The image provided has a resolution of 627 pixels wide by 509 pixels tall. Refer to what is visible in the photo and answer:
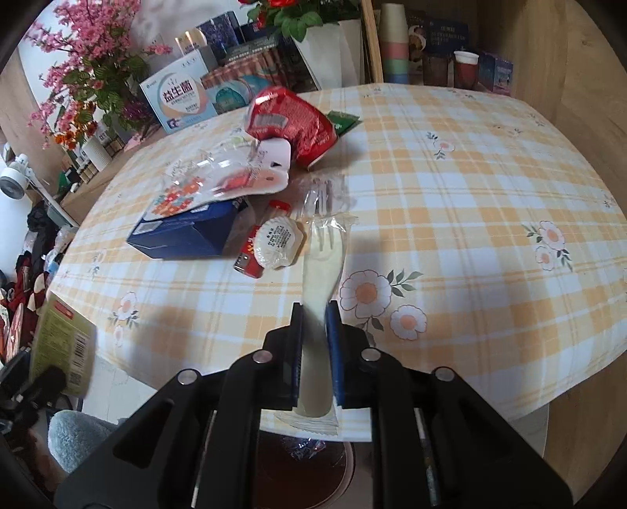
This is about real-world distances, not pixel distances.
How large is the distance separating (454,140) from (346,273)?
252mm

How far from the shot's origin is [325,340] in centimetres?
11.5

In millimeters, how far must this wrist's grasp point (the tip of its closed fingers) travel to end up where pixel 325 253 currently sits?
36

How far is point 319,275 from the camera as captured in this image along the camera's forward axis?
0.422 ft

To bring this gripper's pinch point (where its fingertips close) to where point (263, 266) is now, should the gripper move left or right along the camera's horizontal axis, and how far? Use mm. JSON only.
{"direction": "left", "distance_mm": 44}

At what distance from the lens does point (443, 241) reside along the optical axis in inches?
7.34

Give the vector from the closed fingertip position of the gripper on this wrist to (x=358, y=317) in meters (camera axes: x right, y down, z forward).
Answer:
(0.031, 0.011, 0.038)

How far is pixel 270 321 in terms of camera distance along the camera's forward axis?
18.0cm

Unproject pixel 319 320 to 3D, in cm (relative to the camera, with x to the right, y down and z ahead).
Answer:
(0.3, 3.4, 11.6)

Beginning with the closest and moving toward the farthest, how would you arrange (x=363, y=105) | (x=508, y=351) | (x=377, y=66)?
(x=508, y=351), (x=363, y=105), (x=377, y=66)

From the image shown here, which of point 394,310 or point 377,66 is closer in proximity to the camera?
point 394,310

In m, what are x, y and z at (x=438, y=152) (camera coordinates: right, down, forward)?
(0.156, -0.123, 0.256)

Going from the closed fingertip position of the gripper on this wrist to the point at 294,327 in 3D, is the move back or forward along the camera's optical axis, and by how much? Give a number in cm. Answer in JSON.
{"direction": "back", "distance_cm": 3.2}

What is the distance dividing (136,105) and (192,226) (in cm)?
106.0

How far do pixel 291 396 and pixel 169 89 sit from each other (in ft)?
2.810

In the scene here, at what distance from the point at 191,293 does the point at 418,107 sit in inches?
17.33

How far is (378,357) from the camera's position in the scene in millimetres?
77

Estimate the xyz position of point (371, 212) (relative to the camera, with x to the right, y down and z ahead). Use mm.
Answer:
(54, -37, 222)

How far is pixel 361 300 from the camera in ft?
0.574

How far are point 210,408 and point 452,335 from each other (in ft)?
0.504

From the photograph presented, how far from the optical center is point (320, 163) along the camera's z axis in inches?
11.16

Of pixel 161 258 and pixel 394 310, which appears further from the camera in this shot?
pixel 161 258

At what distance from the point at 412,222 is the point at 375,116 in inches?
9.27

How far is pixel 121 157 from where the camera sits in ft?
2.622

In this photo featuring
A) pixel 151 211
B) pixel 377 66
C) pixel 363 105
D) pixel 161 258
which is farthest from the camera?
pixel 377 66

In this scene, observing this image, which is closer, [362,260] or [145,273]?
[362,260]

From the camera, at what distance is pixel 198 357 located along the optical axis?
172 mm
